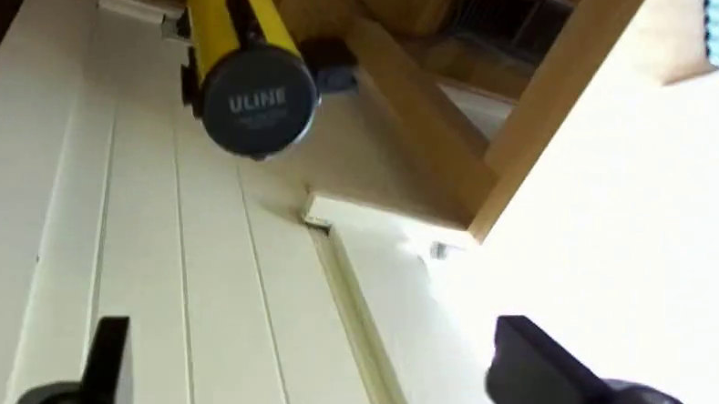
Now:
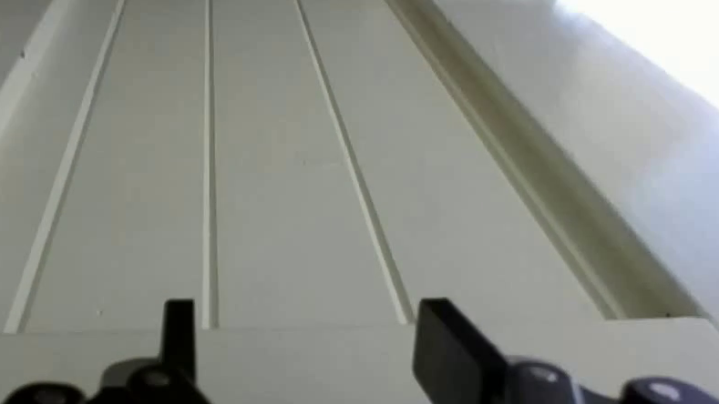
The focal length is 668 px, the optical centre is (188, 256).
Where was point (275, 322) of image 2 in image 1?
out of view
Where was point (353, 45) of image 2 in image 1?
[292, 297]
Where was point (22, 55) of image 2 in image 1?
[36, 256]
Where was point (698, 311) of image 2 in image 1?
out of view
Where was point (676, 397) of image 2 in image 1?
on the gripper
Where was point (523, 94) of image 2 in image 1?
[412, 401]
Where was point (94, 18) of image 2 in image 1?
[84, 203]
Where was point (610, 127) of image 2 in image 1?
out of view
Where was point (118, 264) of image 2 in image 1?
out of view
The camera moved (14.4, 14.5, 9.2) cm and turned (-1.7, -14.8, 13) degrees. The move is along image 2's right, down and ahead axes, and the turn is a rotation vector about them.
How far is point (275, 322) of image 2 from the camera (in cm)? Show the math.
Same point in image 1: out of view, so can't triangulate
Estimated depth: about 28.8 cm
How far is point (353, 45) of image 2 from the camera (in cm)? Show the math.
Same point in image 1: (292, 297)
Lens distortion: small
With the camera's turn undone = (292, 297) rotated by (1.7, 14.8, -13) degrees = (484, 233)
Disparity in y = 233 - 45 = 188 px
Pixels from centre = 233 - 256 = -23 px
Depth = (focal length * move down - pixels from centre * move ahead) / disparity = (668 * 14.5 - (-23) * 9.2) / 188 = (9686 - (-211.6)) / 188 = 9897.6 / 188 = 52.6 cm
